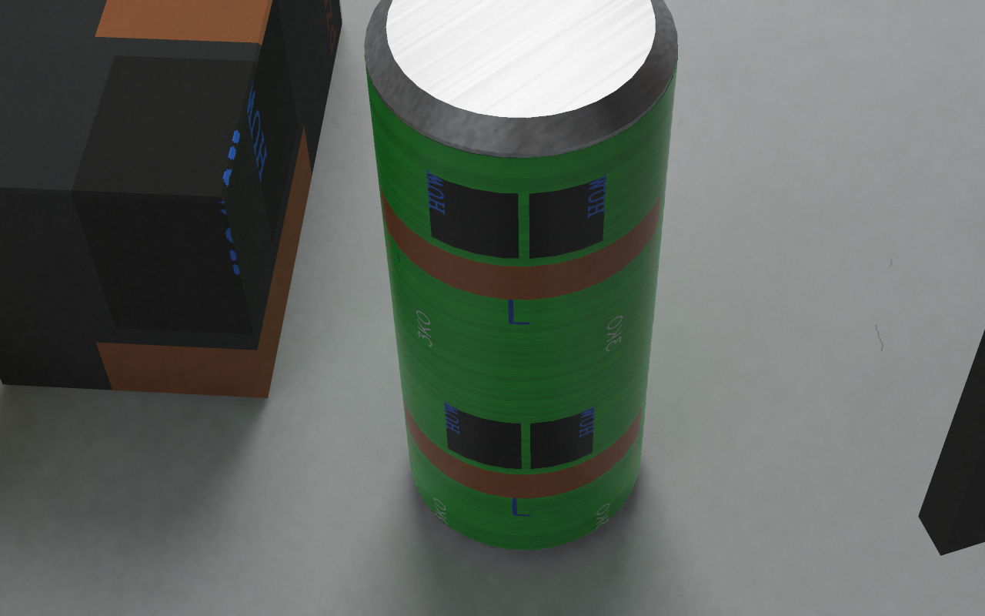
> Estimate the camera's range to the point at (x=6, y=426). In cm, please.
around 38.5 cm
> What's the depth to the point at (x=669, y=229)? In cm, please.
around 41.9 cm
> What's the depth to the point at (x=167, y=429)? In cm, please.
around 38.3 cm
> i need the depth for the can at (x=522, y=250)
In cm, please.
around 27.6 cm
